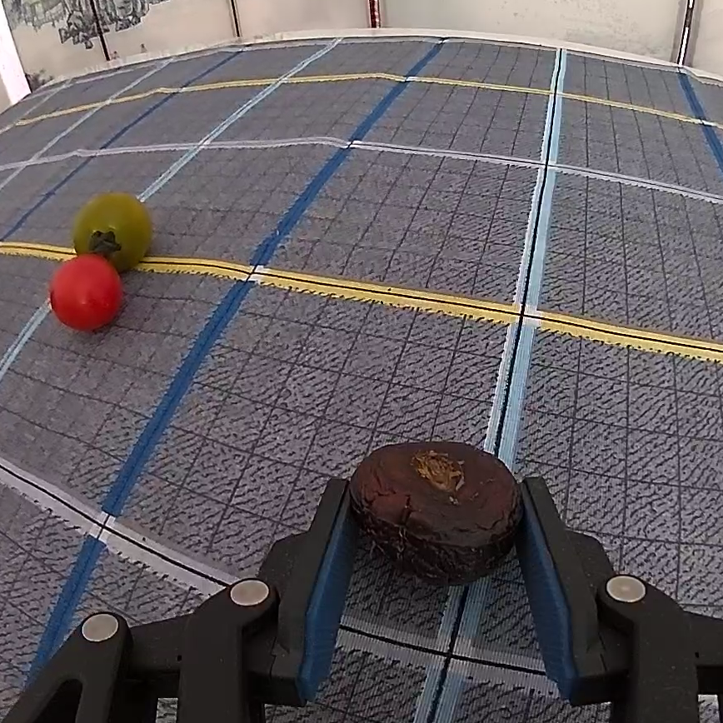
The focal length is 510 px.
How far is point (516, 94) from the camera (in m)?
0.297
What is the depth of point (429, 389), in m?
0.150
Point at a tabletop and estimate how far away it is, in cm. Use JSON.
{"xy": [605, 231], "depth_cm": 19.8}
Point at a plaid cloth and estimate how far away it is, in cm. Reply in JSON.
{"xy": [689, 315], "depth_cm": 16.7}
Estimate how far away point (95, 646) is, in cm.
5.5
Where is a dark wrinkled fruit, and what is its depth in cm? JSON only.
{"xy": [435, 511], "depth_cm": 9.9}
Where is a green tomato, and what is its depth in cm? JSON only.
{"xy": [112, 227], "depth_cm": 17.3}
